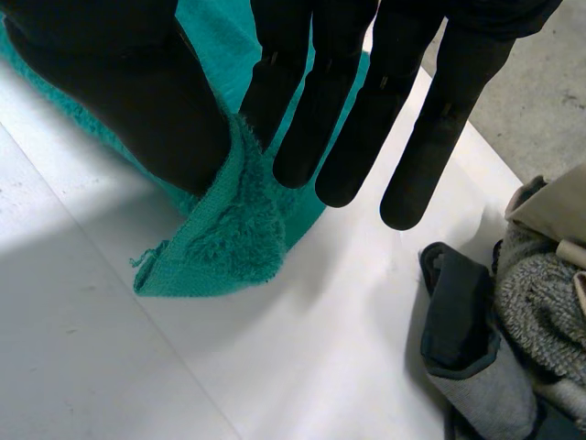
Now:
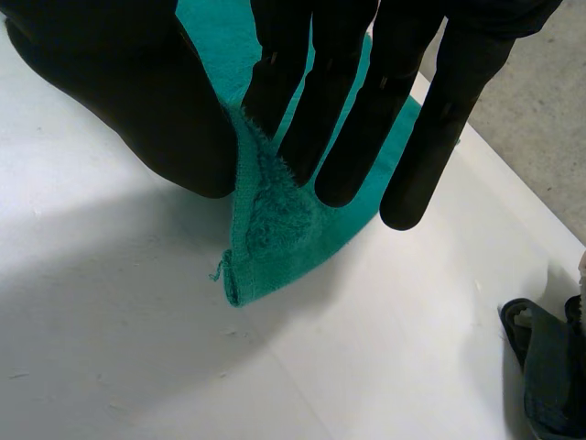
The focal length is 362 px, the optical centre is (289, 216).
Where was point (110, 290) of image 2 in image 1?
out of view
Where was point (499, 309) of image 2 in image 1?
[419, 253]
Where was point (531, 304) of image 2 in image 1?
[445, 247]
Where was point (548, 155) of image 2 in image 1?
[499, 100]
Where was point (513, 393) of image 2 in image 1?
[419, 333]
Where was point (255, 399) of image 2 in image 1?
[117, 351]
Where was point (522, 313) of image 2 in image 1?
[440, 256]
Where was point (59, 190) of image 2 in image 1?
out of view
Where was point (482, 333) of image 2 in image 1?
[397, 277]
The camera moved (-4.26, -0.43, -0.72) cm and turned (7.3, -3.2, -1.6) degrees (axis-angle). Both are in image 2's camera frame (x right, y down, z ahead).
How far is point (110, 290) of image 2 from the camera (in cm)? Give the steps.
In image 1: out of view, so can't triangulate
Depth by eye: about 12.4 cm
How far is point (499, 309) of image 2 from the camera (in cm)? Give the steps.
In image 1: (419, 253)
Lens distortion: small
Without the rotation = (419, 253) rotated by (-7.3, 3.2, 1.6) degrees = (444, 306)
Shift in x = 444 - 499 = -55 px
Pixels from centre = 444 - 289 = 155 px
Depth = (focal length * move right - pixels from centre * move ahead) / shift = (362 * (-4.26) - 155 * (-0.72)) / (-55) = (-1542.12 - (-111.6)) / (-55) = -1430.52 / (-55) = 26.0 cm
